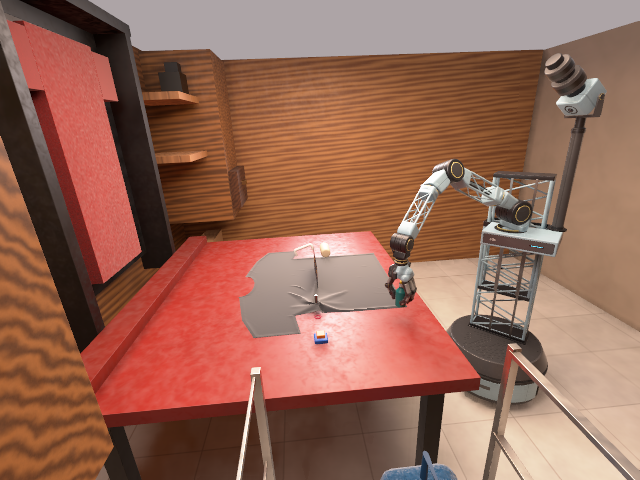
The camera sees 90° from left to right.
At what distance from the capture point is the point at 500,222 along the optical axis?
1856mm

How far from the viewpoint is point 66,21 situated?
162.8 cm

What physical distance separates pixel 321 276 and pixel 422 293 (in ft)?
5.406

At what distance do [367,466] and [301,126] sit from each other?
9.639 ft

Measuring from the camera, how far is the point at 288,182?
3.521 metres

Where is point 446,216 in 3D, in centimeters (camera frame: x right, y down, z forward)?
(151.4, -28.1, 380.9)

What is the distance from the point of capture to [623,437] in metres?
1.727

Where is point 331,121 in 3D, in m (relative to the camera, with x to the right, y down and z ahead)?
(0.121, -1.246, 3.345)

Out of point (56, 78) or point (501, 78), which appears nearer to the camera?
point (56, 78)

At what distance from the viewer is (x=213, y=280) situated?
203.8cm

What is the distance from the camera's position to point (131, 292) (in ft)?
7.898

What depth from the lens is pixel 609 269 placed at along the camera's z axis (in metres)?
2.758

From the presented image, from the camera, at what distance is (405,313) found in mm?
1593

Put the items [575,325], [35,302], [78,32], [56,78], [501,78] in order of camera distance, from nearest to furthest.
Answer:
[35,302]
[56,78]
[78,32]
[575,325]
[501,78]

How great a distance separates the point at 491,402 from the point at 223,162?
8.935ft

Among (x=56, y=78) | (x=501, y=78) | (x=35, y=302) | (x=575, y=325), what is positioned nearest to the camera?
(x=35, y=302)

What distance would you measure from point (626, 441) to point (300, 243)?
2.275 meters

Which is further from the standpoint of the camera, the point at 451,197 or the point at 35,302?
the point at 451,197

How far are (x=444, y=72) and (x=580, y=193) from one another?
1.760m

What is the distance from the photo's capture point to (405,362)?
126.9 centimetres

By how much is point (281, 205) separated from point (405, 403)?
7.711ft

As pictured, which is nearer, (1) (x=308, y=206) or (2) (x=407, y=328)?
(2) (x=407, y=328)

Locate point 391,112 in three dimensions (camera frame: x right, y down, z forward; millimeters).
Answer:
(756, -1348, 3364)
